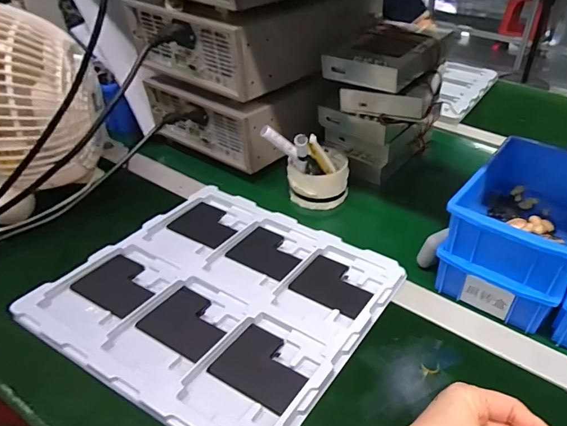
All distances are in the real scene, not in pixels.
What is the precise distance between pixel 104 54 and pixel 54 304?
422 millimetres

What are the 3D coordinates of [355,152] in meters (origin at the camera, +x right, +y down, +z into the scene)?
(0.119, -0.094, 0.676)

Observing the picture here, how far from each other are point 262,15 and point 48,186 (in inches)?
13.33

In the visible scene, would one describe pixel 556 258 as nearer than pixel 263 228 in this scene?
Yes

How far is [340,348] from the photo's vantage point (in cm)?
39.5

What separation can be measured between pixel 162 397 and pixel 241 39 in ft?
1.382

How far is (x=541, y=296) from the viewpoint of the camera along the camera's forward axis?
0.366 meters

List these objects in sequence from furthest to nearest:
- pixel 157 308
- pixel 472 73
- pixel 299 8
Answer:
pixel 472 73
pixel 299 8
pixel 157 308

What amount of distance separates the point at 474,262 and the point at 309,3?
439 millimetres

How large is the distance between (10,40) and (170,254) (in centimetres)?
27.7

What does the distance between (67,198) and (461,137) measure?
2.115 ft

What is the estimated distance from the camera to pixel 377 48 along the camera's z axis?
63.1 centimetres

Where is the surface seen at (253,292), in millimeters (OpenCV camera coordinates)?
(-30, 90, 469)

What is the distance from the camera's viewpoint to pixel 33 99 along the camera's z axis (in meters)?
0.586

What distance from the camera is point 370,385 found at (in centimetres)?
36.8

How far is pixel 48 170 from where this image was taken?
554mm

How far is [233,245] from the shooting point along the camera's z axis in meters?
0.541

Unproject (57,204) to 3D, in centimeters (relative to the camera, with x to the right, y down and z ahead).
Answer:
(-28.1, -0.5, 61.2)

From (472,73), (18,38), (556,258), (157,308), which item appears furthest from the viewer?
(472,73)

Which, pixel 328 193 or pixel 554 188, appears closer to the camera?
pixel 554 188

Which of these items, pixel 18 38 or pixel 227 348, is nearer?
pixel 227 348

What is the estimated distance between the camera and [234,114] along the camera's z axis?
0.631 m

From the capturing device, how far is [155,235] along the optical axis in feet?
1.882
